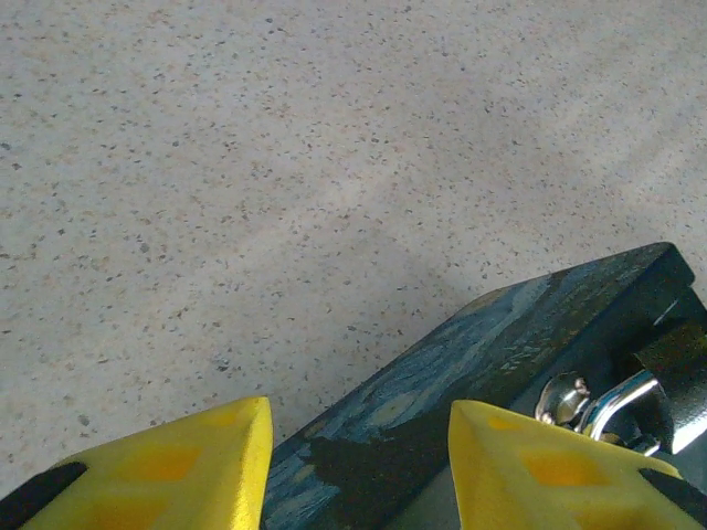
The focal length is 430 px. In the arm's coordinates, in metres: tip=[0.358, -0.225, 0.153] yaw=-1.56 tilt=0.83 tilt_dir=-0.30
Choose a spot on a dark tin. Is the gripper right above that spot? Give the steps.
Dark tin: pixel (497, 342)
Spot straight below the gripper: (273, 409)
Offset right in the image ≈ 0.070 m
Offset up in the image ≈ 0.026 m
Image right, in the arm's axes = (cos(yaw), sin(yaw)) = (cos(-1.56), sin(-1.56)) = (0.011, -1.000)
Image up, in the arm's axes = (-sin(yaw), cos(yaw)) = (1.000, 0.011)
Move = offset right · image right + offset up · image up = 0.070 · (0.011, -1.000) + 0.026 · (1.000, 0.011) = (0.027, -0.070) m
Target = tip + move = (0.358, -0.225) + (0.027, -0.070) = (0.385, -0.295) m
Distance to move = √(0.027² + (-0.070)²) = 0.075 m
Lined up (within 0.02 m)? 0.075 ≥ 0.02, so no
